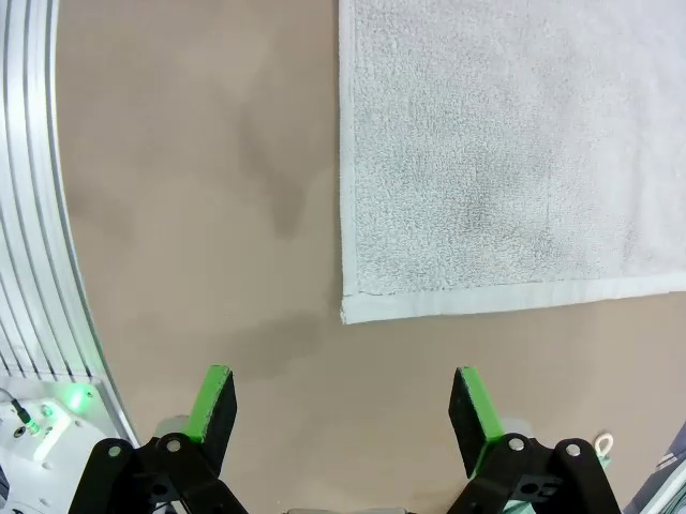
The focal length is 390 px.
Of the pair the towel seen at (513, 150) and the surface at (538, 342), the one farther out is the surface at (538, 342).
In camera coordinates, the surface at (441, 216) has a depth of 7.4 inches.
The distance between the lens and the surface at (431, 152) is 6.9 inches.
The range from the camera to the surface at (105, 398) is 14.6 inches.
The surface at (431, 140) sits 6.8 inches from the camera.
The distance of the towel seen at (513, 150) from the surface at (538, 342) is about 4.9 inches.
